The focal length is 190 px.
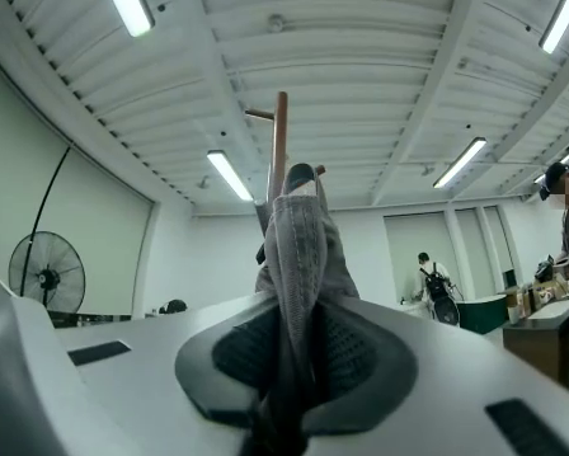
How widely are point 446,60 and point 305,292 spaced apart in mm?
2504

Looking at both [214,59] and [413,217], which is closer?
[214,59]

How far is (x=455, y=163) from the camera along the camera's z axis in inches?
92.33

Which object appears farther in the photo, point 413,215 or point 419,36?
point 413,215

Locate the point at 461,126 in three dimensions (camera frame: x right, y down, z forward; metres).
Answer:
(2.739, -1.461, 1.991)

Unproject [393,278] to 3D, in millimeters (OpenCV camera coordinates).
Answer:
(2465, 1244, 4067)

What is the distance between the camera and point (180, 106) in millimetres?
2052

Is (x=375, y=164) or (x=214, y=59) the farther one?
(x=375, y=164)

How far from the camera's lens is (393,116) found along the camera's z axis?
209.6 centimetres

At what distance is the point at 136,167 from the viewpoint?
10.200 feet

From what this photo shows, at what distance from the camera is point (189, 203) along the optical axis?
4862mm

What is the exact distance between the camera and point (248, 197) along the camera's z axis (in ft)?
11.732

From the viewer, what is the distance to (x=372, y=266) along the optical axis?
4198 millimetres

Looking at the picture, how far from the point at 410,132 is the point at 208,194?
431.0cm

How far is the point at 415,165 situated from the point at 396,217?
5.837 ft

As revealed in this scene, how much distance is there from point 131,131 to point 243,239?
3259 mm

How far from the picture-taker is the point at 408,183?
3.603 metres

